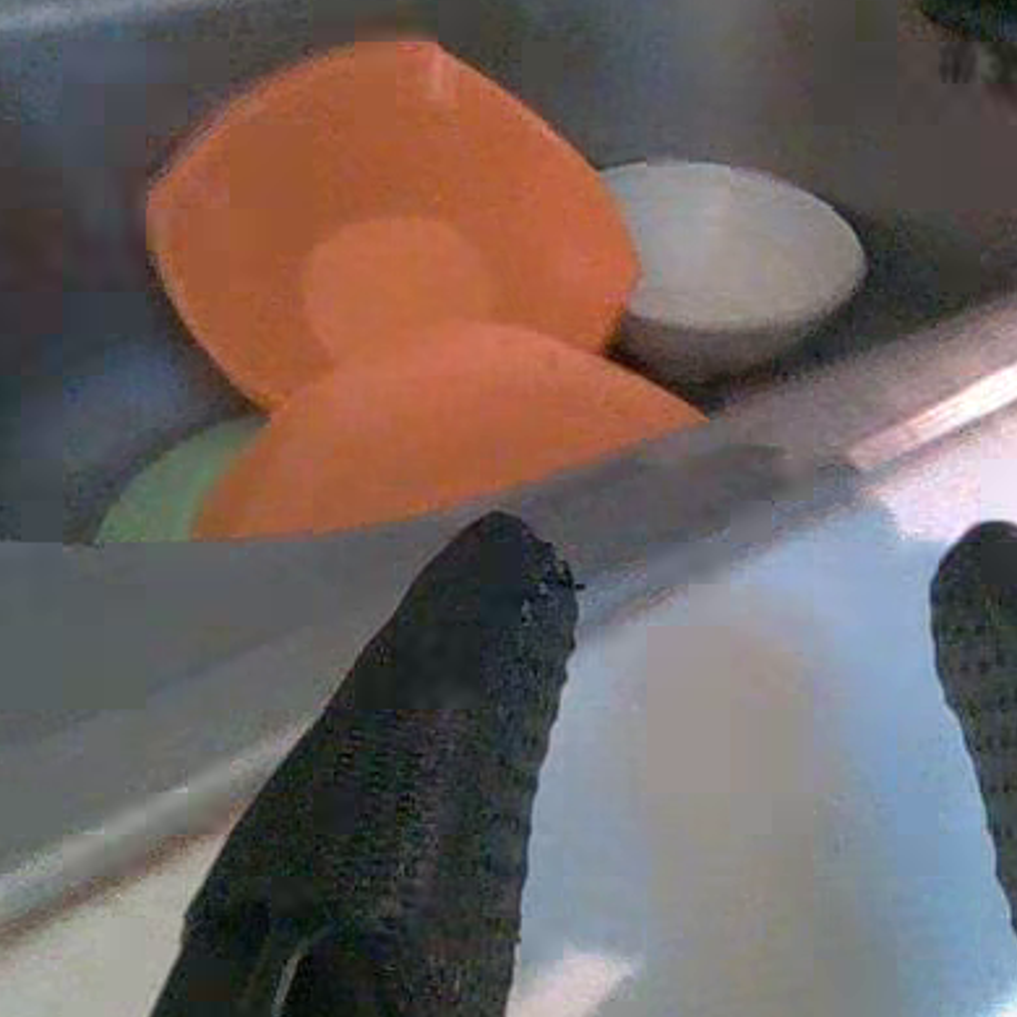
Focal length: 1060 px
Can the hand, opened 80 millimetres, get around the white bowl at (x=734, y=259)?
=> no
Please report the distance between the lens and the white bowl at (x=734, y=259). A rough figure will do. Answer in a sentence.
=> From the viewpoint of this photo, the white bowl at (x=734, y=259) is 20 inches away.
